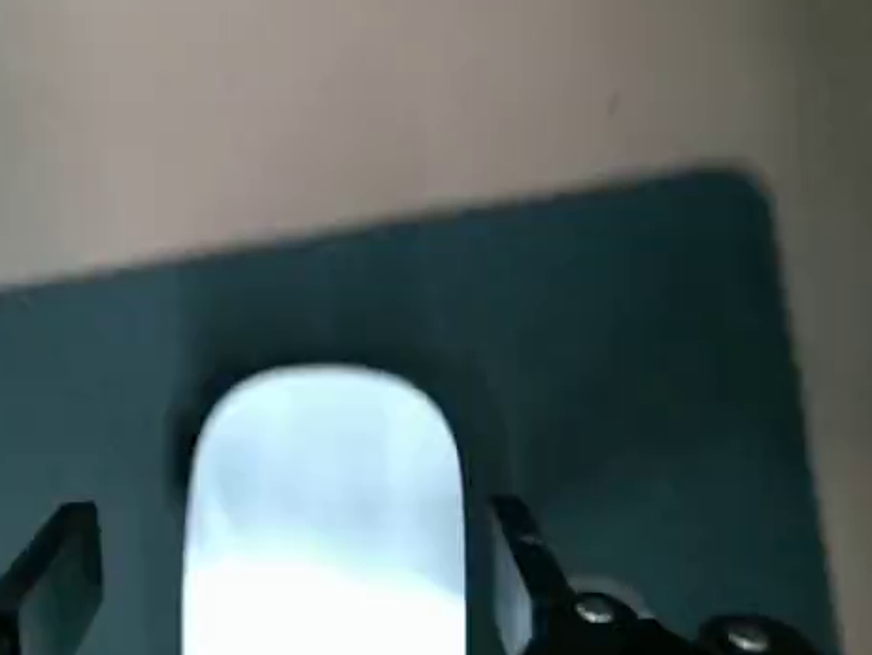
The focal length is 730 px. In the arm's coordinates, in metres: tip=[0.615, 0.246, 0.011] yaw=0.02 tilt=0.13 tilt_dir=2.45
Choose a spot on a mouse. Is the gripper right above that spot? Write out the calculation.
Mouse: at (321, 518)
Where the gripper would land: (298, 512)
Gap right in the picture: about 0.006 m
Gap up in the picture: about 0.005 m
Picture right, in the arm's axes = (cos(yaw), sin(yaw)) = (cos(0.02), sin(0.02)) = (1.000, 0.020)
Picture up, in the arm's axes = (-sin(yaw), cos(yaw)) = (-0.020, 1.000)
Move = gap right * picture right + gap up * picture up = 0.006 * (1.000, 0.020) + 0.005 * (-0.020, 1.000) = (0.006, 0.005) m
Goal = tip + move = (0.615, 0.246) + (0.006, 0.005) = (0.621, 0.251) m
Distance to move = sqrt(0.006^2 + 0.005^2) = 0.008 m
Lined up (within 0.02 m)? 0.008 < 0.02, so yes
